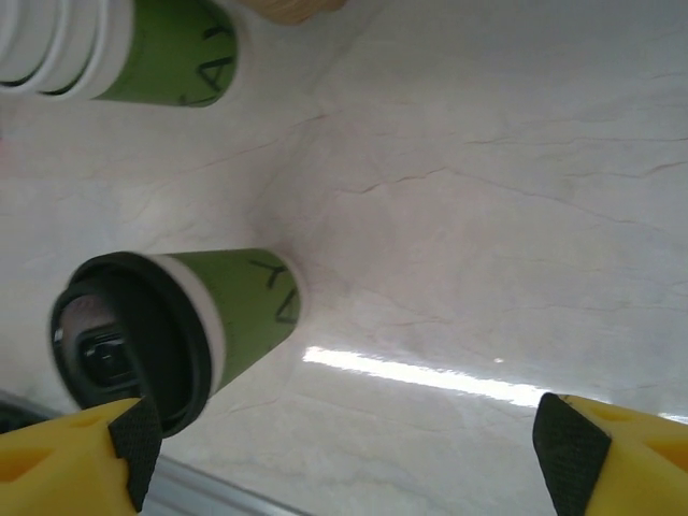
Going sideways, which direction moves the gripper away from the cup at (166,328): right or left?
right
Assuming the fingertips can cover 47 millimeters in a straight line, is the black lid at (127,335) close enough for them to reach?
no
